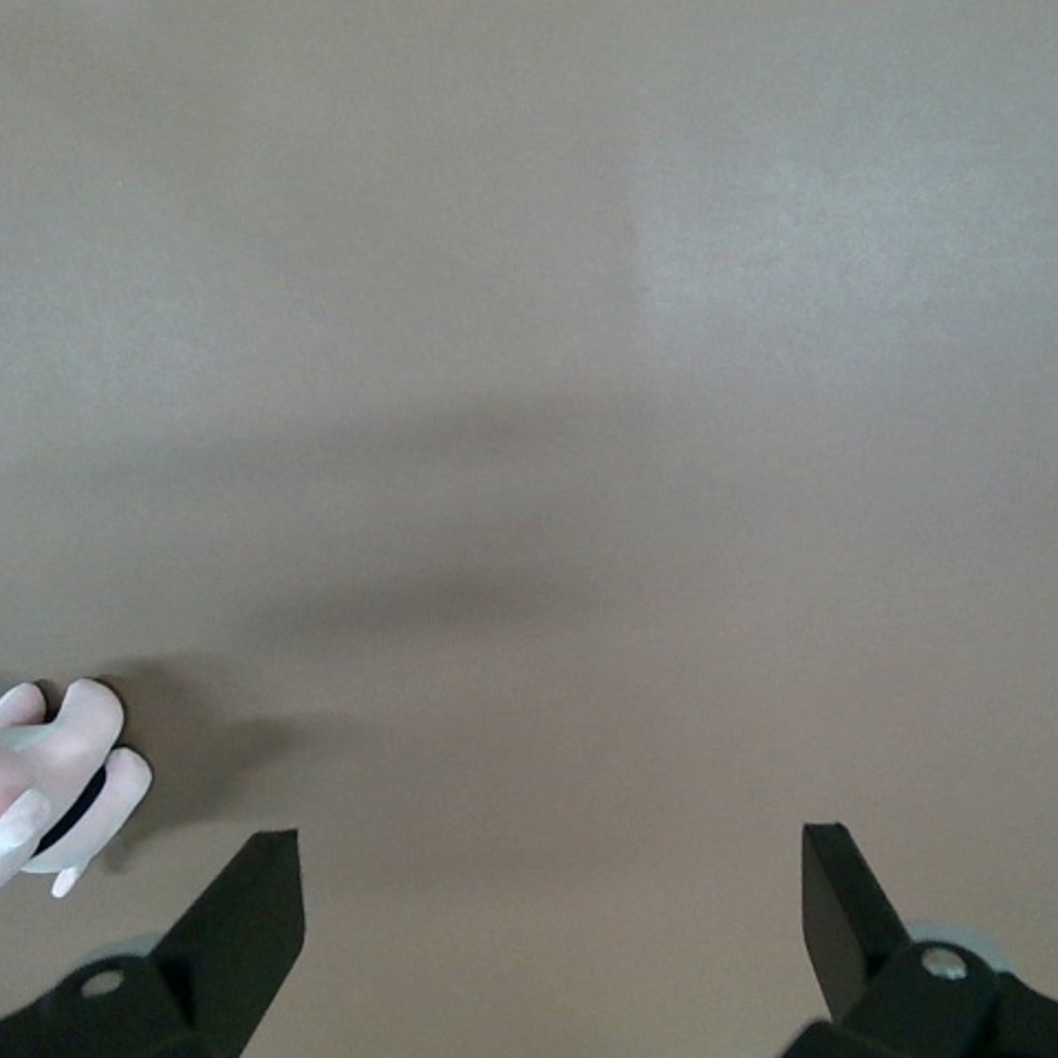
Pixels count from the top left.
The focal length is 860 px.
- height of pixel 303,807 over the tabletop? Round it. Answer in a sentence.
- It's 0.00 m up.
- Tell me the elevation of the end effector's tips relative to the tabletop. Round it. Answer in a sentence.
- I'd estimate 0.37 m.
